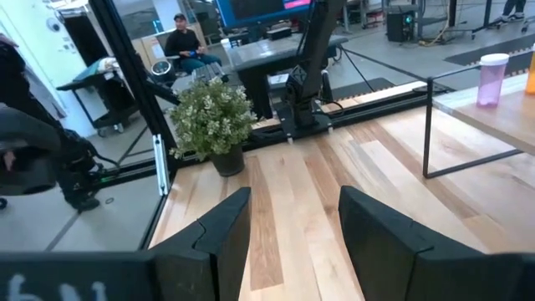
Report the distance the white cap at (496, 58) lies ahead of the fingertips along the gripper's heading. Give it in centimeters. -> 24.6 centimeters
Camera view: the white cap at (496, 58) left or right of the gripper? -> right
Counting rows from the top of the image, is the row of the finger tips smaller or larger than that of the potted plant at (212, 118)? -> larger
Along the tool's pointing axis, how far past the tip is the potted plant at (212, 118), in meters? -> 0.413 meters
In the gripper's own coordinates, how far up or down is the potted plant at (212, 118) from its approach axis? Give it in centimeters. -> down by 6.7 centimeters
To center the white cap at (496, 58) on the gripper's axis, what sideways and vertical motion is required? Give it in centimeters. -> right by 26.3 centimeters, up by 4.7 centimeters
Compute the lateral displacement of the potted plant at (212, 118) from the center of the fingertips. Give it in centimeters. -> left by 12.2 centimeters
